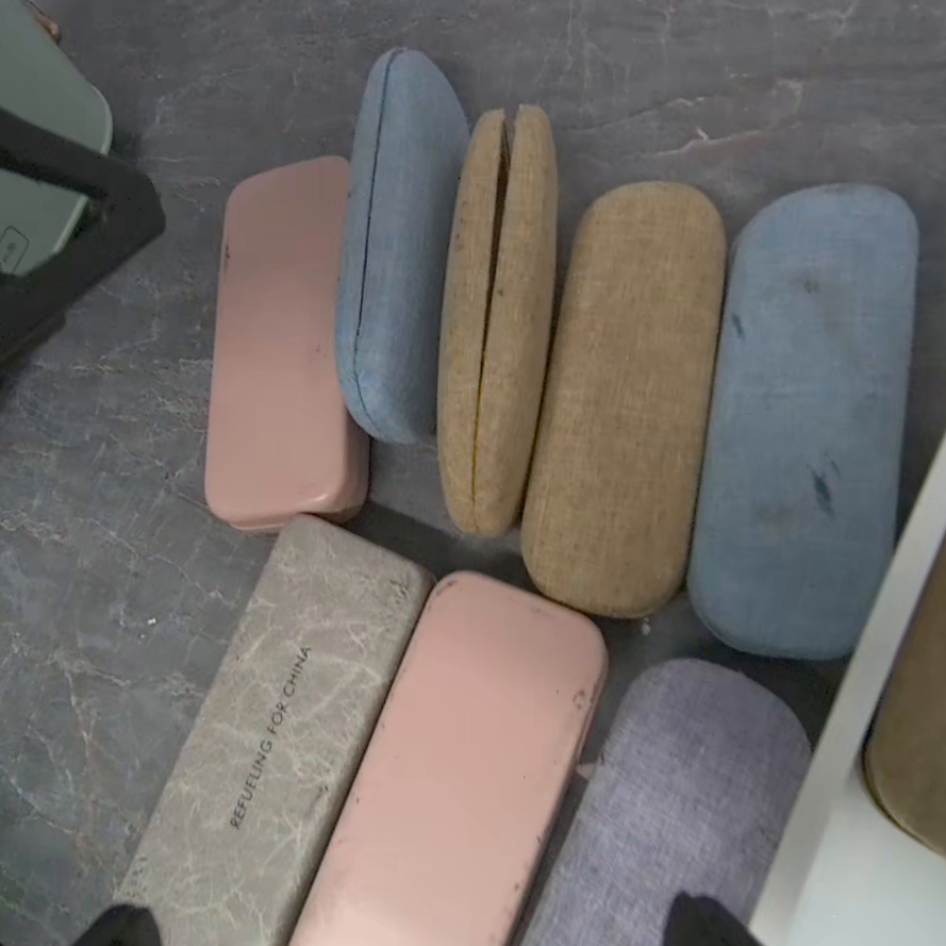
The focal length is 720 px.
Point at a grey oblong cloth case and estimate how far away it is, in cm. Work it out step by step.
Position in the image: (244, 817)
Edges: (195, 724), (346, 791)
Size in the image = √((346 - 195)² + (791 - 724)²) = 165 px
Real size ≈ 6.5 cm
Depth = focal length × real size / size in the image = 720 × 6.5 / 165 = 28.4 cm
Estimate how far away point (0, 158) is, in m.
0.160
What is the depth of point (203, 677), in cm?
32.2
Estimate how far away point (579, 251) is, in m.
0.280
